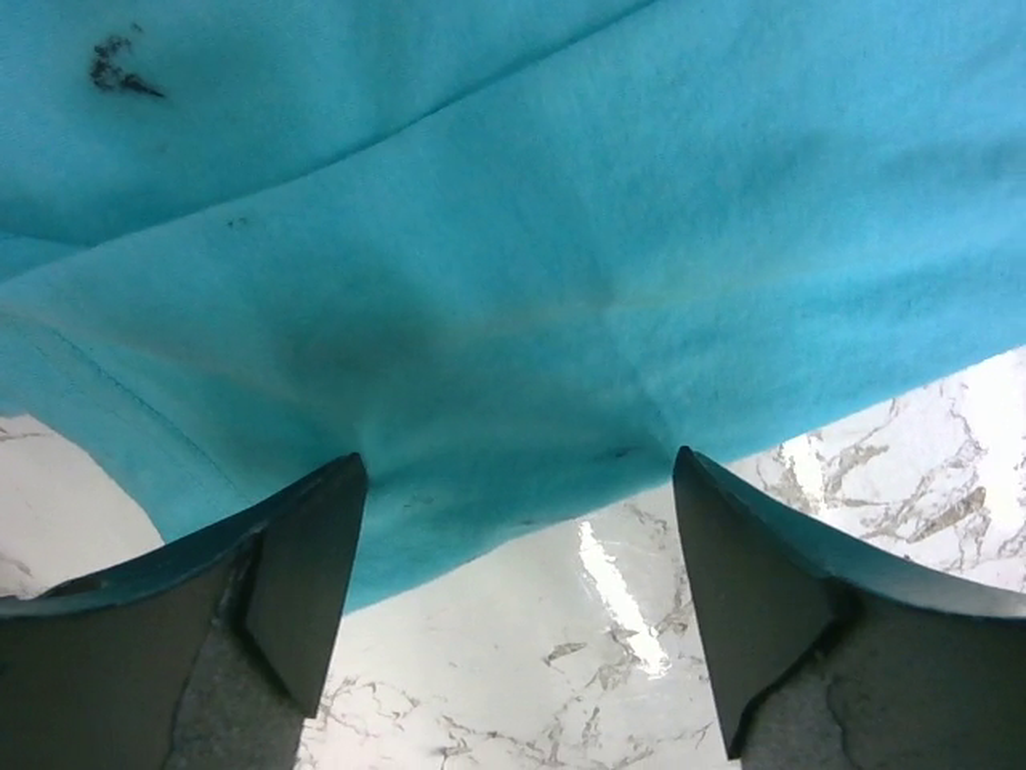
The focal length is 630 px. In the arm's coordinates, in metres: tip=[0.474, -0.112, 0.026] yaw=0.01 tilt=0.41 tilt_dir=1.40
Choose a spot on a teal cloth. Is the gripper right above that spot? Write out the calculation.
Teal cloth: at (507, 249)
Going straight down, the gripper lands at: (513, 450)
Error right in the picture ~ 0.000 m
Error up in the picture ~ 0.051 m
Picture right, in the arm's axes = (cos(yaw), sin(yaw)) = (cos(0.01), sin(0.01)) = (1.000, 0.010)
Picture up, in the arm's axes = (-sin(yaw), cos(yaw)) = (-0.010, 1.000)
Move = error right * picture right + error up * picture up = 0.000 * (1.000, 0.010) + 0.051 * (-0.010, 1.000) = (-0.001, 0.051) m
Target = tip + move = (0.474, -0.112) + (-0.001, 0.051) = (0.473, -0.061) m
Length of the move = sqrt((-0.001)**2 + 0.051**2) = 0.051 m
Lined up (within 0.02 m)? 0.051 >= 0.02, so no
